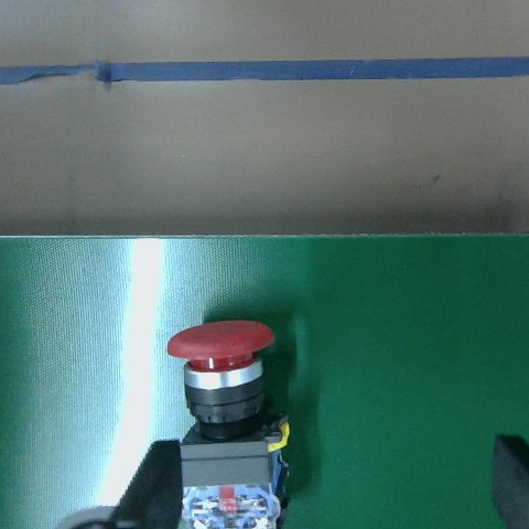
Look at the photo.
If I wanted my jaws lined up with the red-capped button at x=219, y=346, how far would I slide sideways in metres?
=> Left 0.039 m.
How far in front of the tool tip does the red-capped button at x=219, y=346 sit along the gripper's pointing direction, ignoring sideways offset in metres?
=> About 0.026 m.
